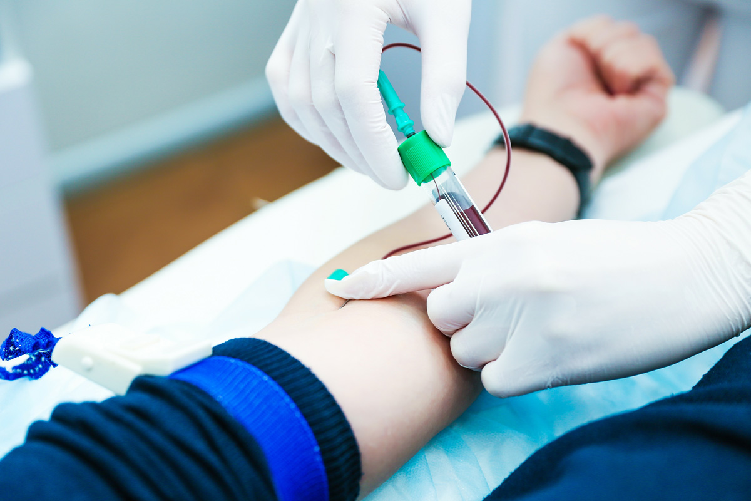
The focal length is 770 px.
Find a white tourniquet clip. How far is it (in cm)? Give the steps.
Location: (124, 355)
Opposite edges: (52, 354), (209, 355)
Size in the image = √((209 − 52)² + (355 − 354)²) = 157 px
Actual size ≈ 5.6 cm
Distance from the camera = focal length × actual size ÷ size in the image = 770 × 5.6 ÷ 157 = 27.5 cm
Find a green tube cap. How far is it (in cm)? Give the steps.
Location: (422, 156)
Opposite edges: (407, 139), (435, 171)
Size in the image = √((435 − 407)² + (171 − 139)²) = 43 px
Actual size ≈ 1.8 cm
Distance from the camera = focal length × actual size ÷ size in the image = 770 × 1.8 ÷ 43 = 32.2 cm
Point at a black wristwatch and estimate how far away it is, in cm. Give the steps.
Location: (553, 151)
Opposite edges: (512, 127), (589, 174)
Size in the image = √((589 − 512)² + (174 − 127)²) = 90 px
Actual size ≈ 5.2 cm
Distance from the camera = focal length × actual size ÷ size in the image = 770 × 5.2 ÷ 90 = 44.5 cm
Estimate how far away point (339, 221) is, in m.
0.458
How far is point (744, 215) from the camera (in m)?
0.303
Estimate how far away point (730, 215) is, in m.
0.305
